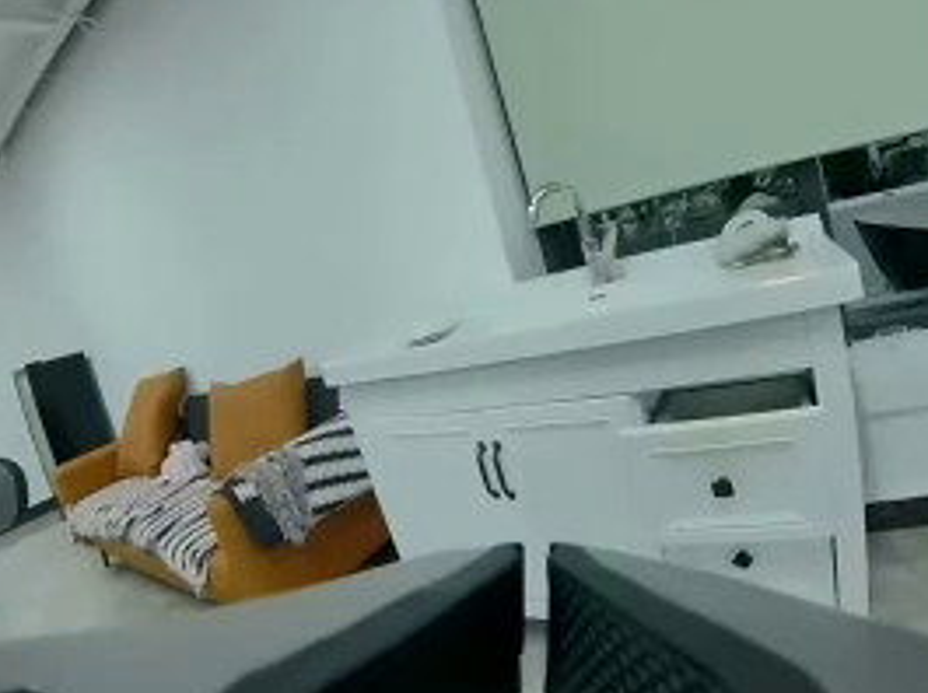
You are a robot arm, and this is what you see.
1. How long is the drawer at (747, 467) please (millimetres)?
Around 267 millimetres.
